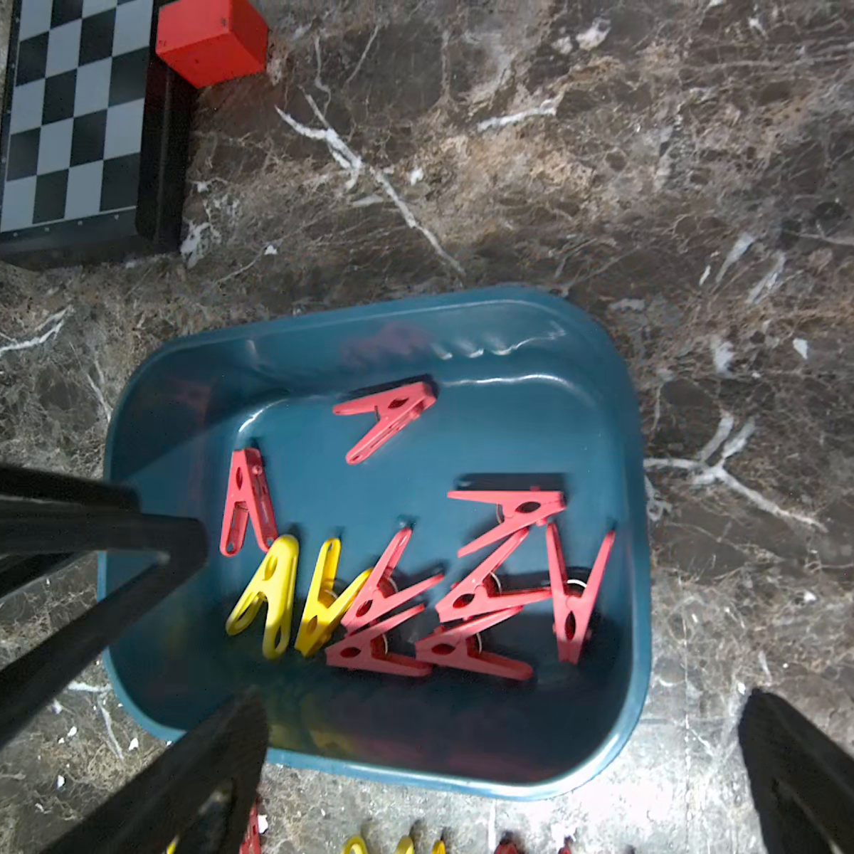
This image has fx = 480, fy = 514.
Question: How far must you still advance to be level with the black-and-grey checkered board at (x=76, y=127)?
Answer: 0.296 metres

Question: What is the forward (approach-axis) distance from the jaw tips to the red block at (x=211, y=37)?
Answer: 0.287 metres

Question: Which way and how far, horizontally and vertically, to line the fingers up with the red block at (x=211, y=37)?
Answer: left 0.173 metres, up 0.160 metres

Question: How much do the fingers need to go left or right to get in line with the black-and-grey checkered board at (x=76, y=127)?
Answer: left 0.276 metres

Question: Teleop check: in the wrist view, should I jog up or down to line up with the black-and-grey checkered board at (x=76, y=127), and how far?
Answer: up 0.118 metres

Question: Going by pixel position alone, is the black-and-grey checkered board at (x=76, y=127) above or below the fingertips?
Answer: above

